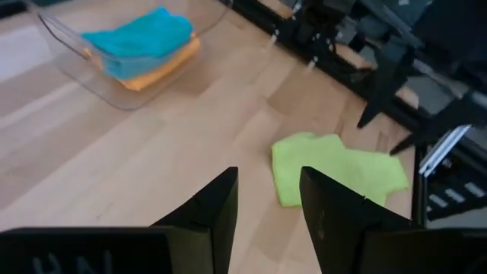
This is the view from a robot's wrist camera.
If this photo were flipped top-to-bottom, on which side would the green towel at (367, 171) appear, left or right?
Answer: Right.
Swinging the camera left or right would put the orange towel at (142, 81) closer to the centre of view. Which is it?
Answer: Left.
